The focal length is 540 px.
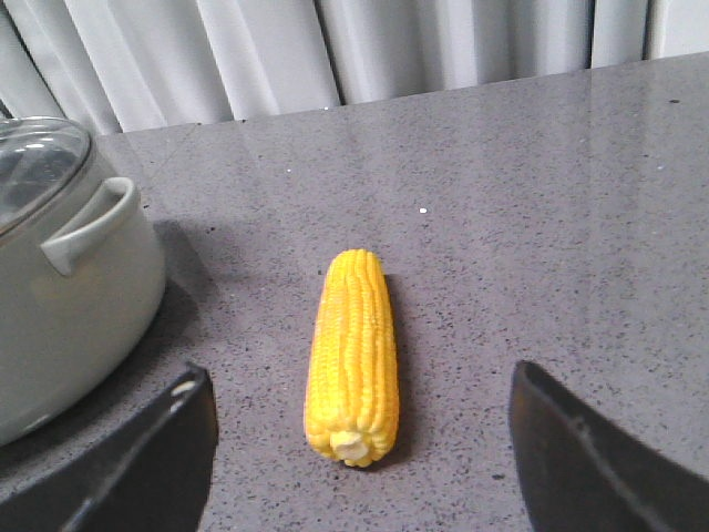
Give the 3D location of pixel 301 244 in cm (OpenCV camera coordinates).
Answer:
(-5.0, -0.9, 47.8)

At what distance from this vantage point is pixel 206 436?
109 millimetres

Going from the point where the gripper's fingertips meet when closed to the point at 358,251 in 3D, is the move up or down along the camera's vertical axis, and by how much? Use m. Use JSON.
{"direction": "up", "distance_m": 0.034}

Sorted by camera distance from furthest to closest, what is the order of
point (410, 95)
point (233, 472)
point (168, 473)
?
point (410, 95) → point (233, 472) → point (168, 473)

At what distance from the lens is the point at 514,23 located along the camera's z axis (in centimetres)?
65.6

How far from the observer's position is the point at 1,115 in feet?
2.657

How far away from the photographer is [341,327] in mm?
315

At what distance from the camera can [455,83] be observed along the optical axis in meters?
0.699

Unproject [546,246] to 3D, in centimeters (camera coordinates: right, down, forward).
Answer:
(13.9, -0.6, 40.4)

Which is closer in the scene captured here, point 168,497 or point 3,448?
point 168,497

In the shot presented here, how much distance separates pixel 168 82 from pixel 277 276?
1.403ft

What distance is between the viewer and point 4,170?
1.511 feet

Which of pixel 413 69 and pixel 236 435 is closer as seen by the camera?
pixel 236 435

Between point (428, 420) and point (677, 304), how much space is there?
0.171 meters

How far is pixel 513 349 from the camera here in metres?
0.337

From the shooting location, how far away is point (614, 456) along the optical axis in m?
0.078

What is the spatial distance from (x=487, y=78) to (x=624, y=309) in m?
0.424

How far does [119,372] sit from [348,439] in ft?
0.692

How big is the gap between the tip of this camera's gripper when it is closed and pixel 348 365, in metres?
0.177

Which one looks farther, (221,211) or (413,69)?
(413,69)

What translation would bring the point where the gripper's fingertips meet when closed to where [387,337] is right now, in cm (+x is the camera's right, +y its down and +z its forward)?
(1.6, 1.8, 20.5)

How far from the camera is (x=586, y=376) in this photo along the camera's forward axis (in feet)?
1.019

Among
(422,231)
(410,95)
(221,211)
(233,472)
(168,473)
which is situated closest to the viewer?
(168,473)

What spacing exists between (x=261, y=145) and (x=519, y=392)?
1.943 ft

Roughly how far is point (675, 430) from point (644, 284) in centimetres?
10.8

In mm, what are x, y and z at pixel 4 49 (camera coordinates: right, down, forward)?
(-490, -284, 755)

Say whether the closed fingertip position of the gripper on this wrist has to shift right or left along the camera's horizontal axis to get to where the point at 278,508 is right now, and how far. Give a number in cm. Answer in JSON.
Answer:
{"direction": "left", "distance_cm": 4.3}
